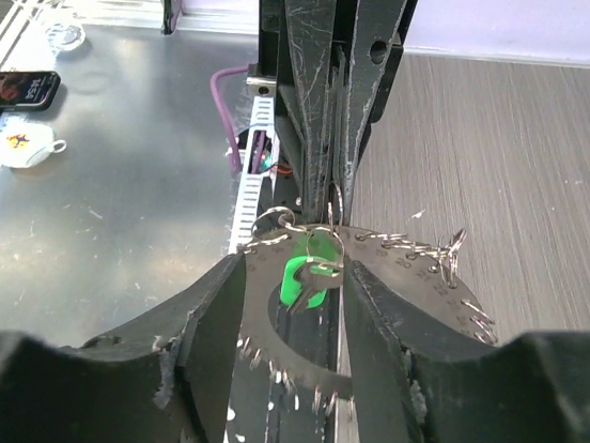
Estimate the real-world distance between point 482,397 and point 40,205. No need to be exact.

0.61 metres

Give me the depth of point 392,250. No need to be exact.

0.17 metres

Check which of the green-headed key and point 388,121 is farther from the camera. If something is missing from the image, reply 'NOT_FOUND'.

point 388,121

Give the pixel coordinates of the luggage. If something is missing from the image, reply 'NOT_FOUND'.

NOT_FOUND

